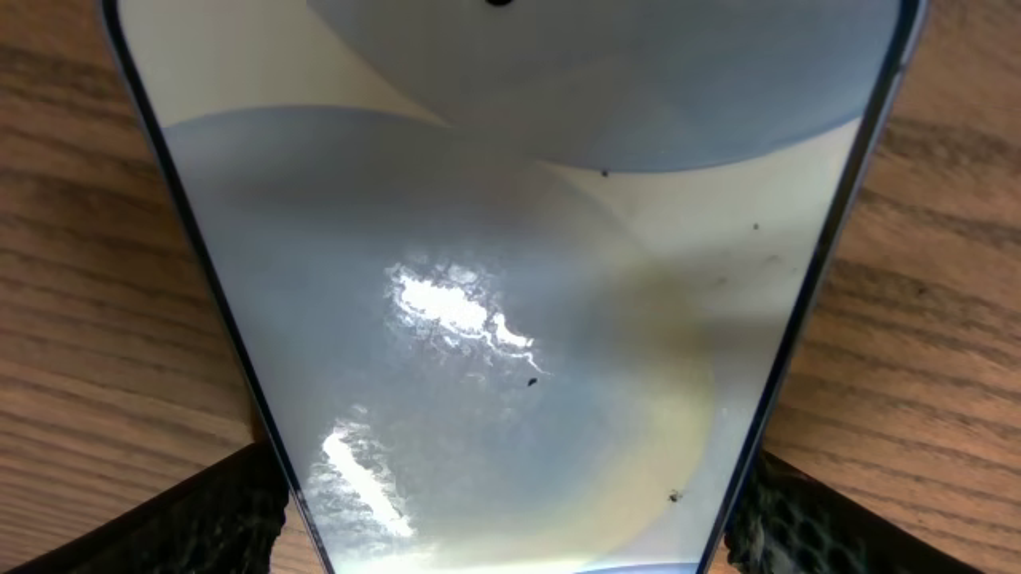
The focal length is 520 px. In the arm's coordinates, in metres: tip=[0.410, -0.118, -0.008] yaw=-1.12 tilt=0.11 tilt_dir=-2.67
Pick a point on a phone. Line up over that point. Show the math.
Phone: pixel (512, 192)
Spot straight below the gripper: (506, 470)
Offset right in the picture ≈ 0.001 m
Offset up in the picture ≈ 0.056 m
Picture right, in the arm's axes = (cos(yaw), sin(yaw)) = (cos(-1.12), sin(-1.12)) = (0.436, -0.900)
Picture up, in the arm's axes = (-sin(yaw), cos(yaw)) = (0.900, 0.436)
Move = offset right × picture right + offset up × picture up = 0.001 × (0.436, -0.900) + 0.056 × (0.900, 0.436) = (0.051, 0.024) m
Goal = tip + move = (0.410, -0.118) + (0.051, 0.024) = (0.461, -0.094) m
Length of the move = √(0.051² + 0.024²) = 0.056 m
Already lined up (within 0.02 m)? 0.056 ≥ 0.02, so no
